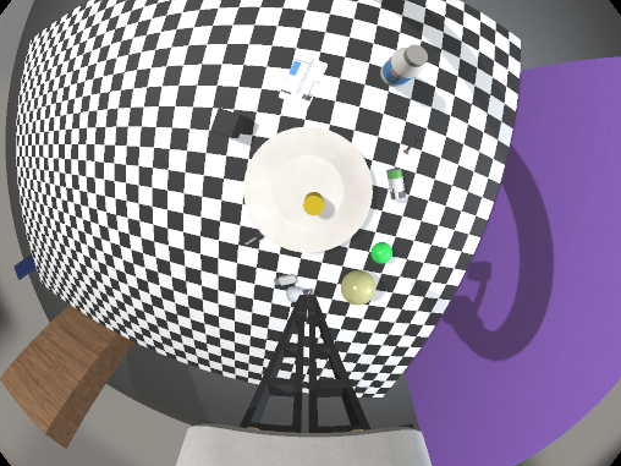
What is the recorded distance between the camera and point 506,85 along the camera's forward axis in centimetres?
29.4

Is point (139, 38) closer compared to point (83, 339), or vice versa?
point (139, 38)

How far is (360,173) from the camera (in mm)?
372

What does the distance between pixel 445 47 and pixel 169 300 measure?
0.827 meters

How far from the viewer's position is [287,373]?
59.5cm

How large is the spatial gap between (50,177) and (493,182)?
1.183 m

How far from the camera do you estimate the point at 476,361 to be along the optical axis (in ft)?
1.455

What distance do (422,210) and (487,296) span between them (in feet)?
1.109

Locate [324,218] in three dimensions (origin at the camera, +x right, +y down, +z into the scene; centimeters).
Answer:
(2.5, -2.6, 41.5)

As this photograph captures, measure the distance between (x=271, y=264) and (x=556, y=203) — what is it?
2.061ft

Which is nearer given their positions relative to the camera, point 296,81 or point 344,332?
point 296,81

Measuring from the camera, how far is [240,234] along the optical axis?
437 millimetres

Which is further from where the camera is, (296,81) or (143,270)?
(143,270)

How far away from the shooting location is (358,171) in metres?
0.371

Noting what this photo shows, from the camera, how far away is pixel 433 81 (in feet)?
1.035

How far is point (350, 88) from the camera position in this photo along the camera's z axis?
33.3 cm

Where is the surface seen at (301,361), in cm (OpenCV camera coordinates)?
(-0.4, 6.3, 10.4)

